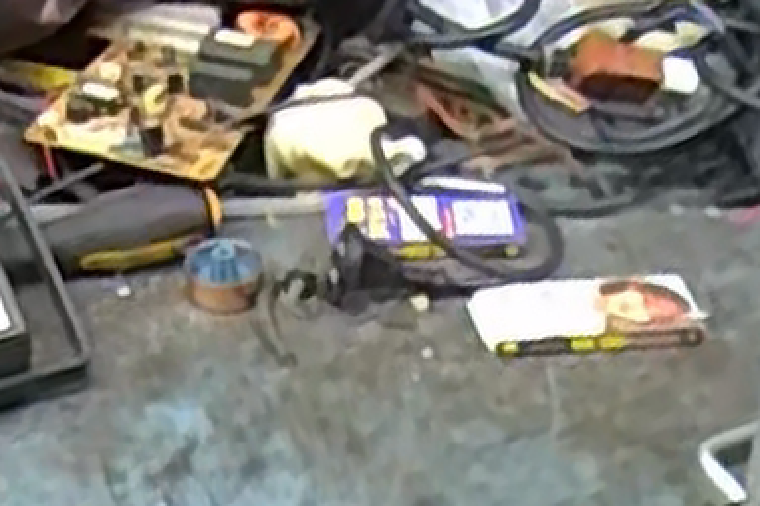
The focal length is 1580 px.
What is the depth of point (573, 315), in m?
0.67
